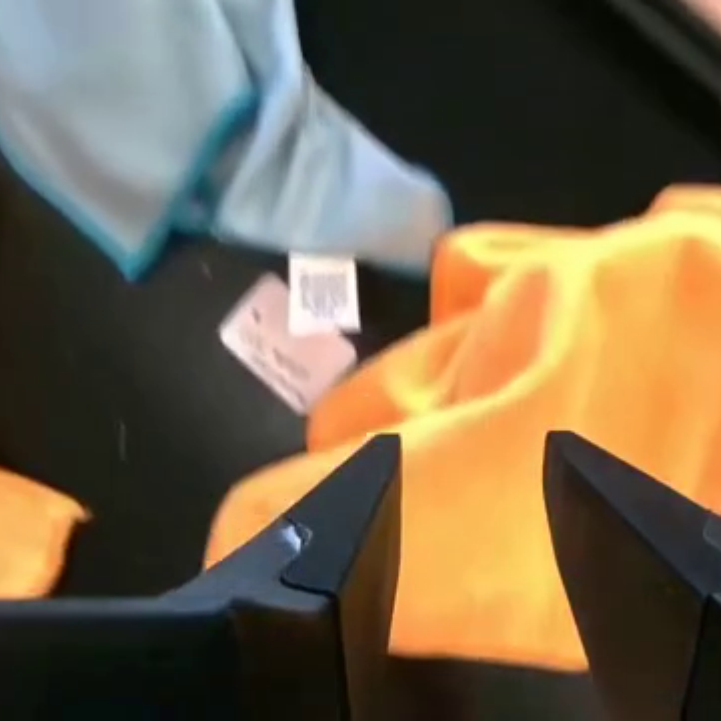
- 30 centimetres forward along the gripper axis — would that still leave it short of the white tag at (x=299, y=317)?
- no
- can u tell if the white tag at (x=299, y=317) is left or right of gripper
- left
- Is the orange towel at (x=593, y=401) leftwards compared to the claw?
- no
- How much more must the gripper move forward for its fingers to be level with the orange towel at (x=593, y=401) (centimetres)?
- ~9.4 centimetres
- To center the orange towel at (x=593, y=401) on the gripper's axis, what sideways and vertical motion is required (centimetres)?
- right by 4.2 centimetres, down by 3.0 centimetres
